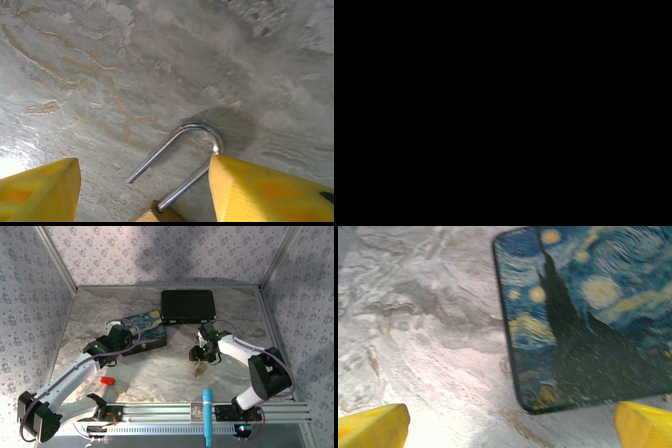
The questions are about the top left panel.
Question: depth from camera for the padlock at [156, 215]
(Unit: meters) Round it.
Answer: 0.12m

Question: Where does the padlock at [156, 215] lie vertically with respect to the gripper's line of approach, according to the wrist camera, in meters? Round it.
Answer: 0.04m down

